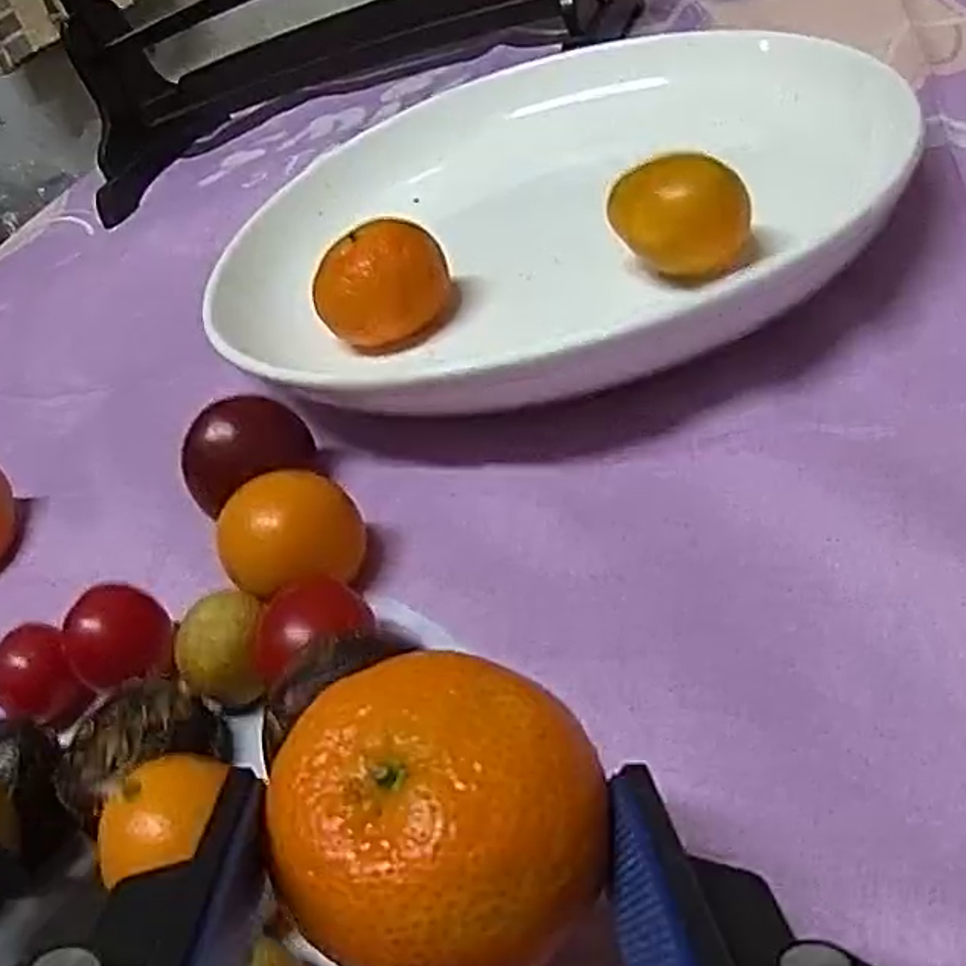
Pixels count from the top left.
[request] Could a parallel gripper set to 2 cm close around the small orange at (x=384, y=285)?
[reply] No.
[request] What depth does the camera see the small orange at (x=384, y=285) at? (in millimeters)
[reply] 277 mm.
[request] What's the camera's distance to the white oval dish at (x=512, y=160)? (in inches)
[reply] 14.7 in.
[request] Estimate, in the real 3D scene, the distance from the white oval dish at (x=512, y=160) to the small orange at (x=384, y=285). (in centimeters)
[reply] 13.7 cm.
